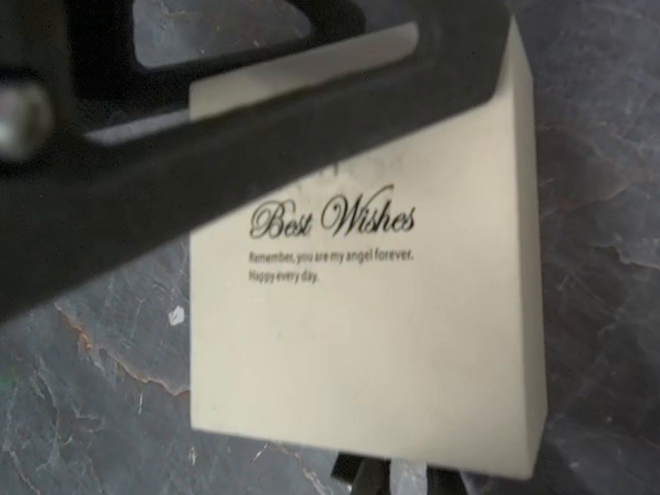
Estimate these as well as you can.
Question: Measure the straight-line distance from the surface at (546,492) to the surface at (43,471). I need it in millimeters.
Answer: around 210 mm

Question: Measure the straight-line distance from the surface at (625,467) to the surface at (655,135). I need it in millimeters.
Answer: around 71 mm

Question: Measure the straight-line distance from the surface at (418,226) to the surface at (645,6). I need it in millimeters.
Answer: around 76 mm

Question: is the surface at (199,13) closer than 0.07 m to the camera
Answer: no

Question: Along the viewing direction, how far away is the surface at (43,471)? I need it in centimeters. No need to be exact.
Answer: around 21 cm

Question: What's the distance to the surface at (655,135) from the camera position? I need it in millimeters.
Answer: around 87 mm

